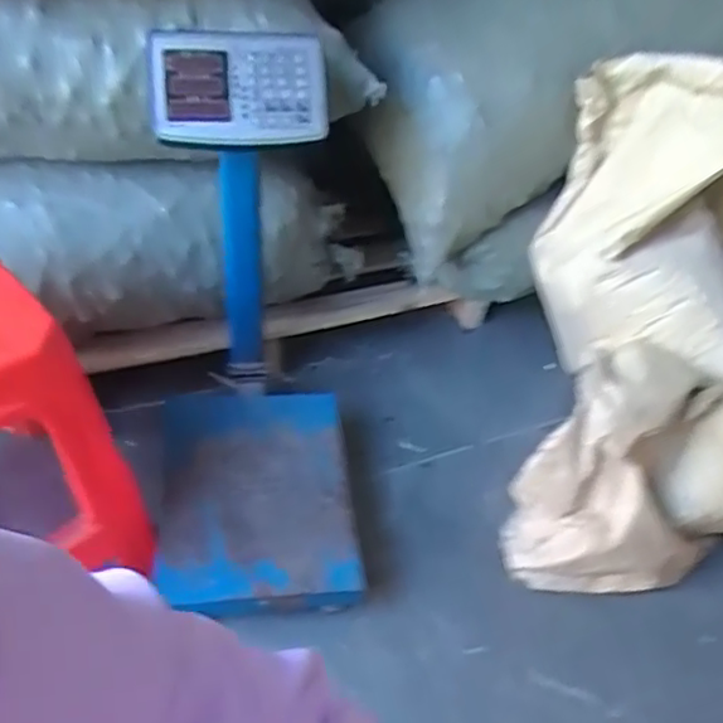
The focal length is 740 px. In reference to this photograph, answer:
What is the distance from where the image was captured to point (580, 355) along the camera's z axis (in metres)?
1.44

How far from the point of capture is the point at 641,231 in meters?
1.29

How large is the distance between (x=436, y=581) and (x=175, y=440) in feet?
1.89

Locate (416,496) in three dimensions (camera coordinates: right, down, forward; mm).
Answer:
(105, 259, 1412)

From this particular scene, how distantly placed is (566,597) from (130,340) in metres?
0.94

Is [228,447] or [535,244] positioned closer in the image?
[228,447]

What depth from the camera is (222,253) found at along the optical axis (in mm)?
1397

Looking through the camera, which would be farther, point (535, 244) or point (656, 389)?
point (535, 244)

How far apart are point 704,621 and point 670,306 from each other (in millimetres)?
533

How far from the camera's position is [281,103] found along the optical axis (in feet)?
3.79

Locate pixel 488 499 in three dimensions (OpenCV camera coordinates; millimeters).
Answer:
(242, 263, 1407)

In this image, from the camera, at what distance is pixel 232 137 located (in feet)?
3.70

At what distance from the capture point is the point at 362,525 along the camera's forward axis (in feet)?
4.45

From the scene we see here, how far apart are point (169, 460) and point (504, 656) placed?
2.342 feet

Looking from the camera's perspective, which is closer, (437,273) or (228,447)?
(228,447)

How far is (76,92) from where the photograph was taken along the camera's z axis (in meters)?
1.10

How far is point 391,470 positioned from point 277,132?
2.222 ft

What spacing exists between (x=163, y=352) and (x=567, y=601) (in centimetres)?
88.9

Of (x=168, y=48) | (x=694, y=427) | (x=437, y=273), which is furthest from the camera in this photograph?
(x=437, y=273)

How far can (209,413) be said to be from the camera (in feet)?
4.88

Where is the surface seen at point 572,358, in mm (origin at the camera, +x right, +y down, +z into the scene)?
(417, -6, 1457)

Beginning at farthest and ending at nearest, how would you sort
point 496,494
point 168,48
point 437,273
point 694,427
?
point 437,273 > point 496,494 > point 694,427 > point 168,48

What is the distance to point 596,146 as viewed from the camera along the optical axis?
145.3 centimetres
